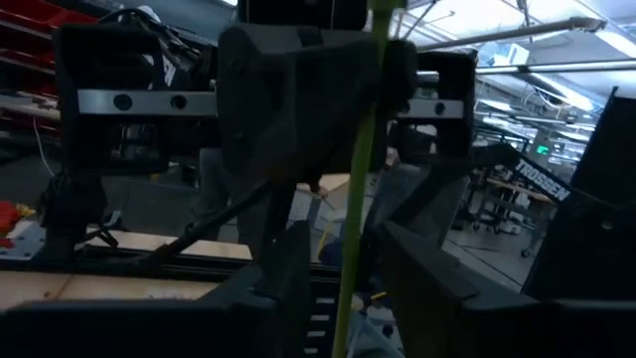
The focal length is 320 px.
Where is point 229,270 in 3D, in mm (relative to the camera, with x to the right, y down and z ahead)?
(-194, 188, 683)

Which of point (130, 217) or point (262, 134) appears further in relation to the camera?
point (130, 217)

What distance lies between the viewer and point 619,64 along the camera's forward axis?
12.360 ft

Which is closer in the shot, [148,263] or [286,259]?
[286,259]

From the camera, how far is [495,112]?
487.0 centimetres

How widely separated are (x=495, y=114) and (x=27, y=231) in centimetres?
547.0

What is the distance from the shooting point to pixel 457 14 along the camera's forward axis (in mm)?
4071

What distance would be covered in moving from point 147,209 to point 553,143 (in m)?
5.27

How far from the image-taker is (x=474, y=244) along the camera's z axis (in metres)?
4.17

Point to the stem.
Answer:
(357, 168)

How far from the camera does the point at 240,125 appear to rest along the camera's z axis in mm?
117

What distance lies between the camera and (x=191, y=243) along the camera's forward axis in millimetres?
599

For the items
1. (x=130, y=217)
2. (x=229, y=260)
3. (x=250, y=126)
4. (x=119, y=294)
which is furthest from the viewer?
(x=130, y=217)

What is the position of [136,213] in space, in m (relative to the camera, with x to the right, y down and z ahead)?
(-1.538, 0.259, 2.679)

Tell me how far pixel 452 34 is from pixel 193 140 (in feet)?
16.28

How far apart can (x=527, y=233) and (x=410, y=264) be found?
5412mm

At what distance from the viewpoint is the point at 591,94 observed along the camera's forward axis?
4.53m

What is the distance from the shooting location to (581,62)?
3.97 meters
